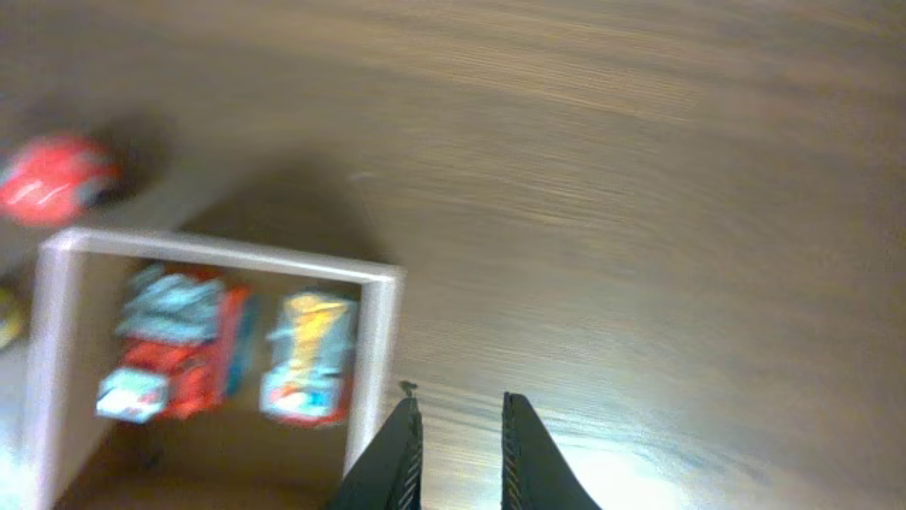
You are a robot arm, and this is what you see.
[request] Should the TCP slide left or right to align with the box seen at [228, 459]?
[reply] Left.
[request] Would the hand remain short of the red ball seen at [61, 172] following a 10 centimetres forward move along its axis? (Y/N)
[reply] Y.
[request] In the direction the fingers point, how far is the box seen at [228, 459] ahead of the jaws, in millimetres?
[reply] Roughly 189 millimetres.
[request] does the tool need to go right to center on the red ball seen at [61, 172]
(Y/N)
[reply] N.
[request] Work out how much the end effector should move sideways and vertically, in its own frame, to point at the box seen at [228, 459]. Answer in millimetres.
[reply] Left 176 millimetres and down 228 millimetres.
